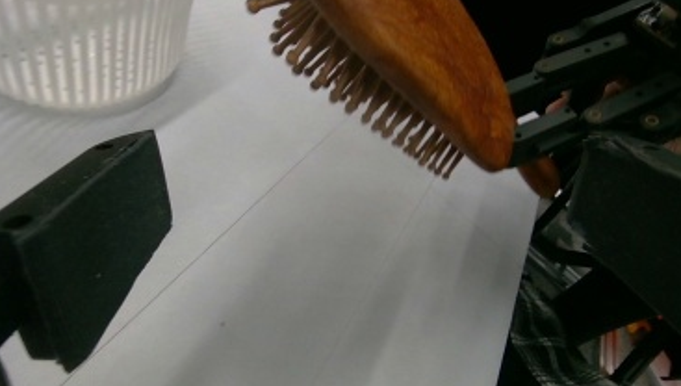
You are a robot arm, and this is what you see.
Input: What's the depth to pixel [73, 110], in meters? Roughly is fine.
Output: 0.23
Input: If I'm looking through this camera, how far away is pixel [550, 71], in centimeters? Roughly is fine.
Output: 20
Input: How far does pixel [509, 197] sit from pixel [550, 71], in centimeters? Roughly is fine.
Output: 21
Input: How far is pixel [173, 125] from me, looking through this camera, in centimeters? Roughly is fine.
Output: 26
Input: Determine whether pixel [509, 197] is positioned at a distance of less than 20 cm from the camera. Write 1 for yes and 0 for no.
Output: 0
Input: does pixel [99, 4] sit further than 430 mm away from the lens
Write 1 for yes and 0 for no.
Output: 0
